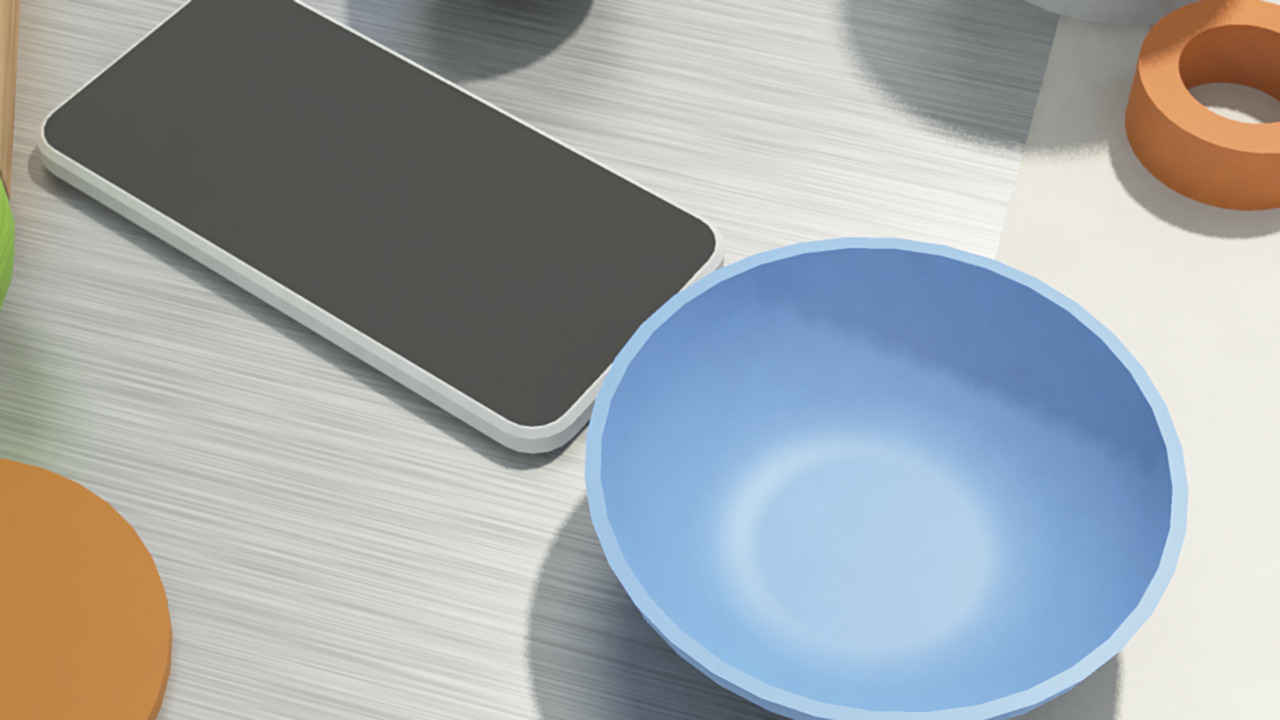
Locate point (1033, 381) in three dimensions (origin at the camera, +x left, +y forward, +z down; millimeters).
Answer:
(-80, 478, 4)

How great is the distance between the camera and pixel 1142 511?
451 mm

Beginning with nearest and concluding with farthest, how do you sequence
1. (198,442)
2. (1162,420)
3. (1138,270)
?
1. (1162,420)
2. (198,442)
3. (1138,270)

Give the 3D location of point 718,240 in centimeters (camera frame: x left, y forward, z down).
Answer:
(-1.7, 51.5, -2.6)

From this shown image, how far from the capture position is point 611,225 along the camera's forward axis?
0.52 metres

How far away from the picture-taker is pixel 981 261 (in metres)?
0.48

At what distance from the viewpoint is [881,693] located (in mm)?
445

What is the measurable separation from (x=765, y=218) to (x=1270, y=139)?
113 millimetres

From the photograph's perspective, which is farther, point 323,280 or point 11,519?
point 323,280

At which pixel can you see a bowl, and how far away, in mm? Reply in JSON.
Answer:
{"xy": [885, 482], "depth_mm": 479}

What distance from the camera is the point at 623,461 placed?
18.02 inches

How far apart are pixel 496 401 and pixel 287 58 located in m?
0.11

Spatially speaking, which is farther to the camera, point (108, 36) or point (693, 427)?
point (108, 36)

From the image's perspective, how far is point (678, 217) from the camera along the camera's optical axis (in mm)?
518

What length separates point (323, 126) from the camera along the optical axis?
535mm

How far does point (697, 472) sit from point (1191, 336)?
0.12 metres

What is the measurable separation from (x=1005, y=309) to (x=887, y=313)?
2.5cm

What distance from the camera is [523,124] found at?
53.6cm
